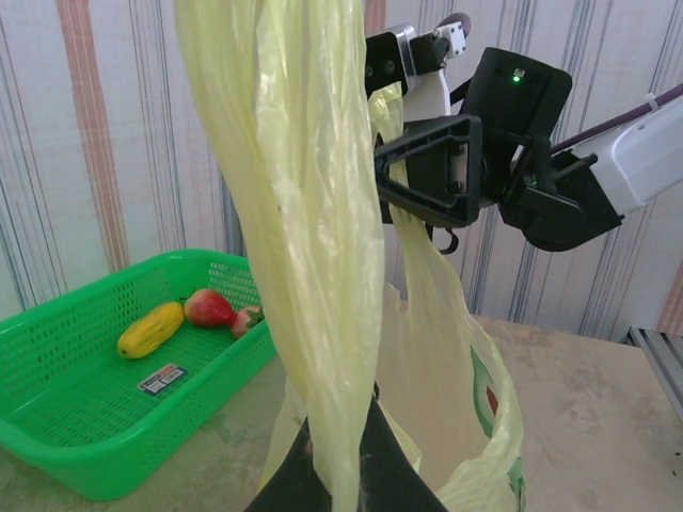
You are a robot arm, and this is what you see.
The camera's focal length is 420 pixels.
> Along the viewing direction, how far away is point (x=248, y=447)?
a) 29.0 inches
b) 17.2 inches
b) 17.2 inches
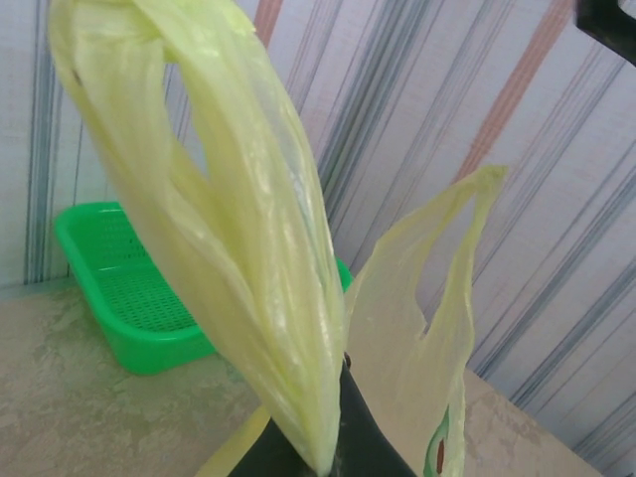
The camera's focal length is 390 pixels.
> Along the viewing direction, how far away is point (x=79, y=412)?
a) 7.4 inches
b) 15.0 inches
b) 15.0 inches
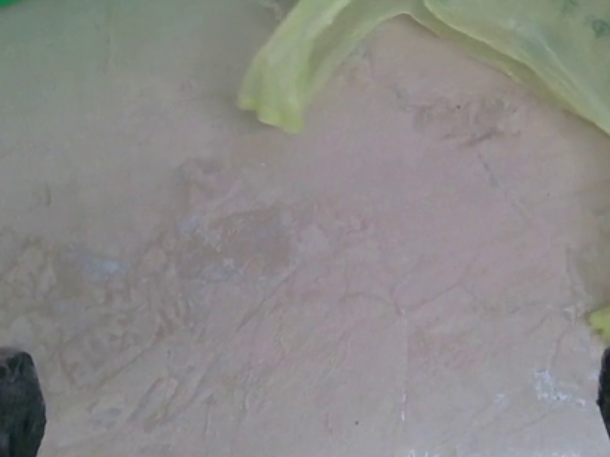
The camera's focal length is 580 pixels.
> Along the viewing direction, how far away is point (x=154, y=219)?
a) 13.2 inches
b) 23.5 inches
a) 13.2 inches
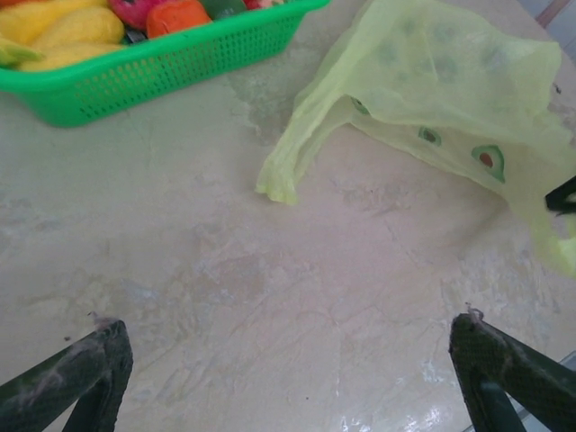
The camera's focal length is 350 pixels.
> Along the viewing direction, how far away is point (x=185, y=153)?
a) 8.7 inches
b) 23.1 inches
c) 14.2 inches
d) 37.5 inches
c) 14.2 inches
